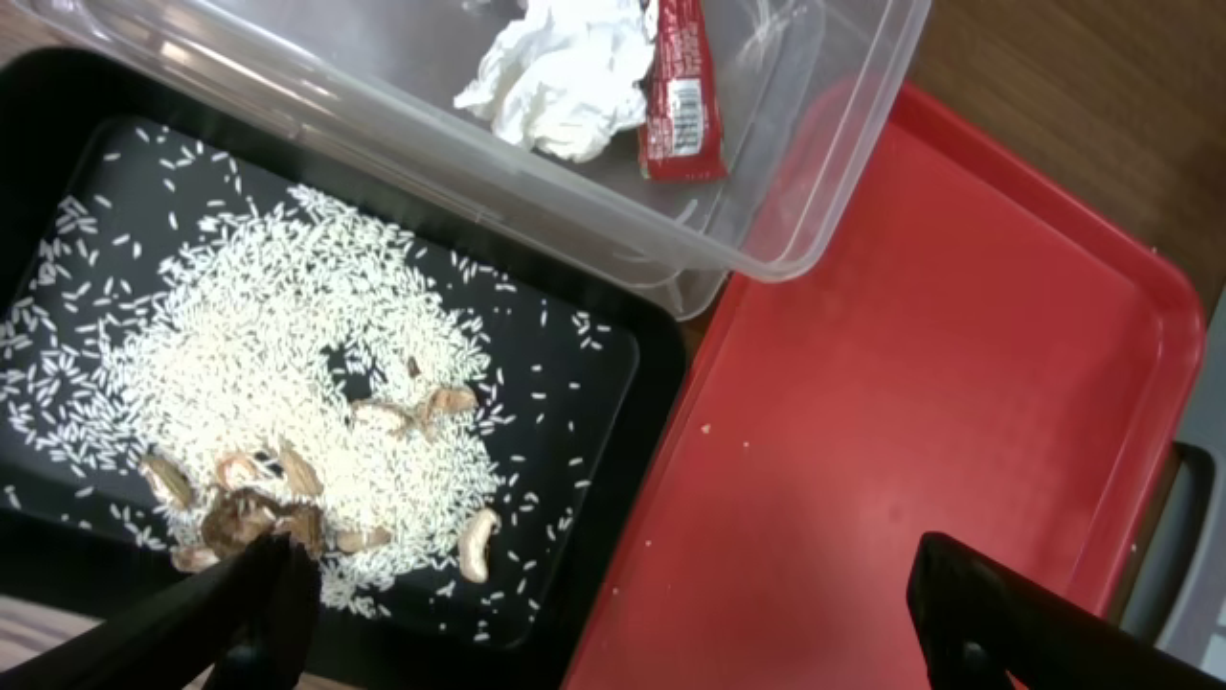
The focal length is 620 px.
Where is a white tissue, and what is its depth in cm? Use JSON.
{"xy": [556, 89], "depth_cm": 26.0}
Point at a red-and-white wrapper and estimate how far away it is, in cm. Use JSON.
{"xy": [682, 131], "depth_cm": 28.0}
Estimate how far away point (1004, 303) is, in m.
0.358
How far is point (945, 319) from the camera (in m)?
0.348
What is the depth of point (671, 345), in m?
0.278
